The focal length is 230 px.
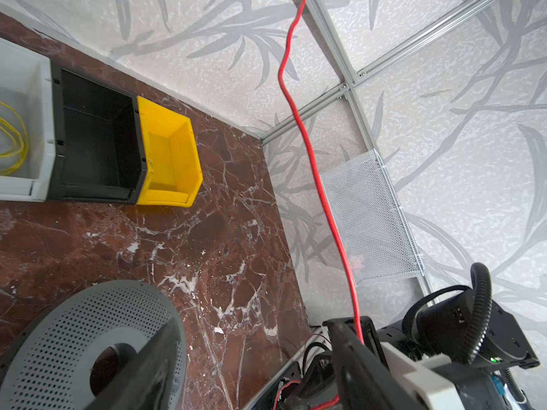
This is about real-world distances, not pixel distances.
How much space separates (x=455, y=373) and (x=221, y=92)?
29.02 inches

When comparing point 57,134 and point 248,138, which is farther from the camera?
point 248,138

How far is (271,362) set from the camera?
0.590 meters

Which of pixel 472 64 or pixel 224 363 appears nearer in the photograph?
pixel 224 363

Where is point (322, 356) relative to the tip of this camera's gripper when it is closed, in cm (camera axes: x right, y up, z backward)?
(5.9, -10.0, -15.7)

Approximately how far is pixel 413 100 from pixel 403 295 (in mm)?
559

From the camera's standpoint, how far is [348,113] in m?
0.841

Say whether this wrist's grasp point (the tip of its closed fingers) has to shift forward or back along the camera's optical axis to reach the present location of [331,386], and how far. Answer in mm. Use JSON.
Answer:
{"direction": "forward", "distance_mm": 112}

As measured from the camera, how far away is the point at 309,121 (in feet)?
3.011

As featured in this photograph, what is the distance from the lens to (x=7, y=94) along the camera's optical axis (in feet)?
0.978

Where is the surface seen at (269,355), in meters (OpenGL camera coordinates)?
(-0.013, -0.360, -0.593)

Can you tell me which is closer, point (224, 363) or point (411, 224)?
point (224, 363)

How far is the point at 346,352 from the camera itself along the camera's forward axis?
80 millimetres

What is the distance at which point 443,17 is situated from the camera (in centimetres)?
69.5

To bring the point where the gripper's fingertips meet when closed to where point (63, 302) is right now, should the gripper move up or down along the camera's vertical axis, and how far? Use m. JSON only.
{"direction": "down", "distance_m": 0.053}

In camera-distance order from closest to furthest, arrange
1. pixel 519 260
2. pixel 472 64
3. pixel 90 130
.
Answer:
pixel 90 130 < pixel 519 260 < pixel 472 64

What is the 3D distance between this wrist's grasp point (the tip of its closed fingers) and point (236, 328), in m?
0.492

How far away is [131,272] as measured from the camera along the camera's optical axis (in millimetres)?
373

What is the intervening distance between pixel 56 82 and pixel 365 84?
839 mm

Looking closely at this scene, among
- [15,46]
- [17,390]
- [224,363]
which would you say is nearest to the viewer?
[17,390]

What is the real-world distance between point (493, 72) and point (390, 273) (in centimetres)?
57.5

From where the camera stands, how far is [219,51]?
57.1 cm

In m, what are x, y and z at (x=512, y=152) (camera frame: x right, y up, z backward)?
(0.602, 0.124, -0.637)

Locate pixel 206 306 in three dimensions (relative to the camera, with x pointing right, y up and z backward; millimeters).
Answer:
(-144, -202, -476)

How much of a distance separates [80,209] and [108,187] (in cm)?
5.5

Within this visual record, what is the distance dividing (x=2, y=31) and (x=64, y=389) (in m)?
0.487

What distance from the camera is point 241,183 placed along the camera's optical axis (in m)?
0.735
